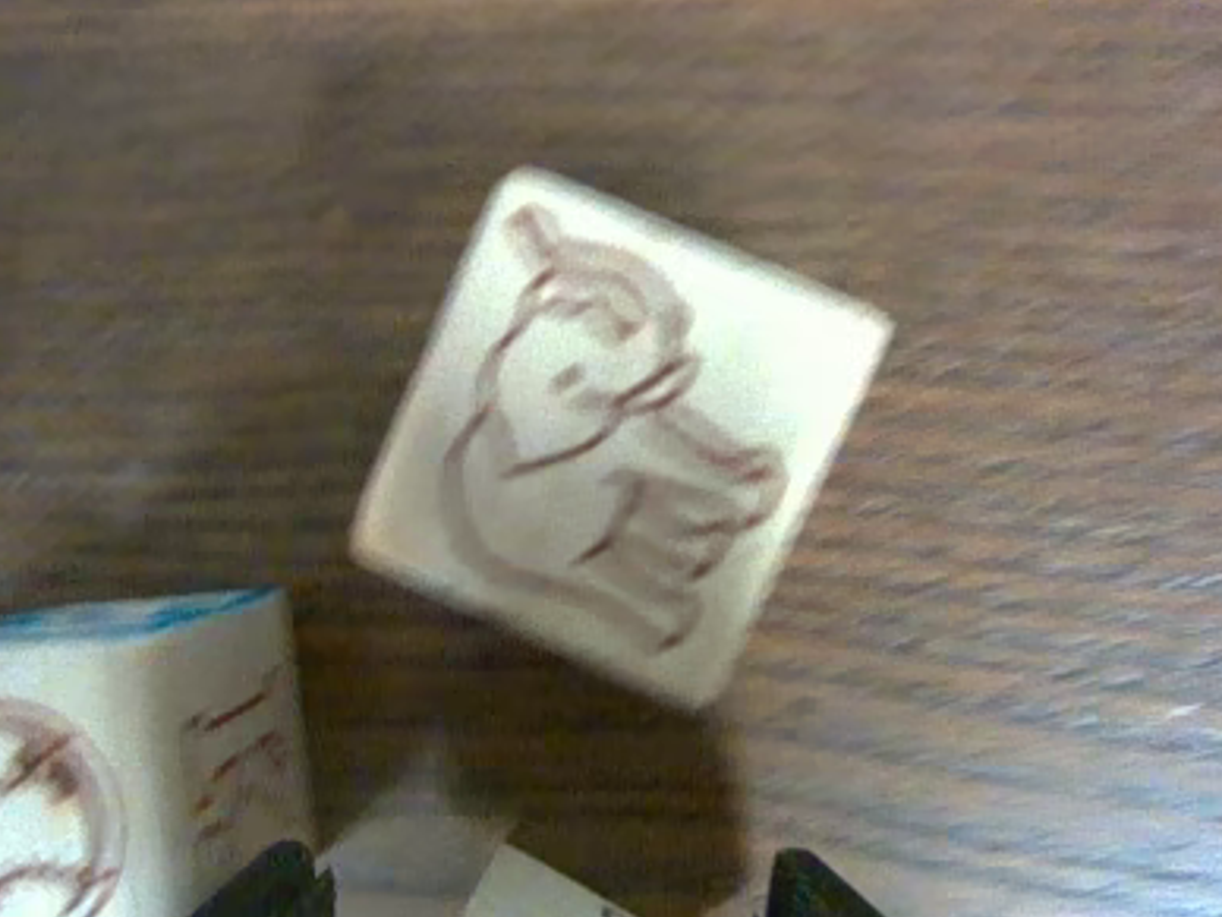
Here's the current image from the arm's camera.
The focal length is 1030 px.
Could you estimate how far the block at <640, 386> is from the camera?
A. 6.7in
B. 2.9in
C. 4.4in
B.

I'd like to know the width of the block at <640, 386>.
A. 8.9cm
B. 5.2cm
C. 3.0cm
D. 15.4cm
C.

